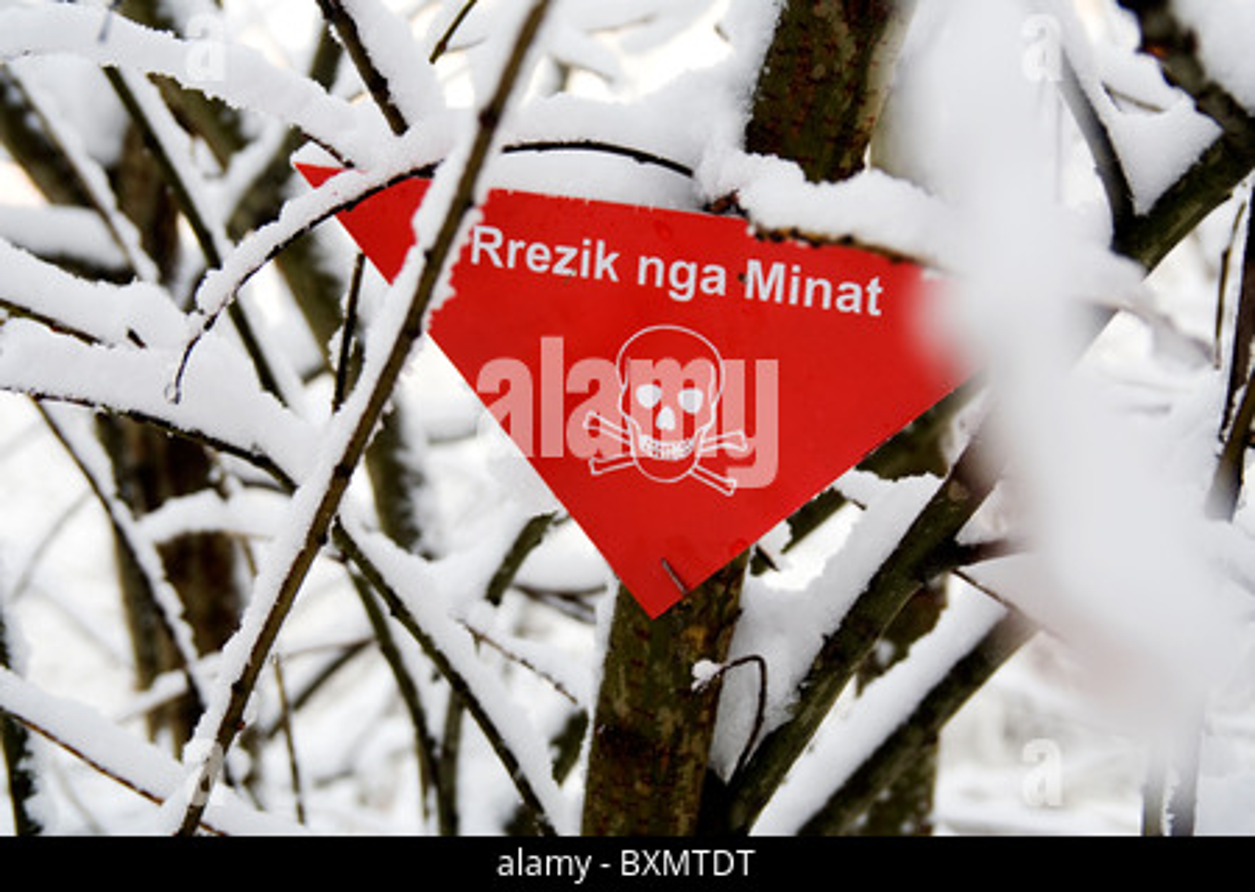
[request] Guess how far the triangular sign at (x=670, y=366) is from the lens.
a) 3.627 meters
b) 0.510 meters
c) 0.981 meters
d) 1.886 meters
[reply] b
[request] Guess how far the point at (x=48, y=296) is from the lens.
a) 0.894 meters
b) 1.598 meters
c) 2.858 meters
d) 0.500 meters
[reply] d
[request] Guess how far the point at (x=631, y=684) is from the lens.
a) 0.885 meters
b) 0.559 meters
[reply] b
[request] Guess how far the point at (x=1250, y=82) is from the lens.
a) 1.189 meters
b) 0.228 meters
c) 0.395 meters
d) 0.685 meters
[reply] c
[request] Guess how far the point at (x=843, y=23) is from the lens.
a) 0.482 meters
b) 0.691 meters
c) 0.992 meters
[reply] a
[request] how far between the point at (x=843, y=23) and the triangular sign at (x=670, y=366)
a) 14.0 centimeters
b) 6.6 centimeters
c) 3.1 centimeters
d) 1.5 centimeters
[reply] a
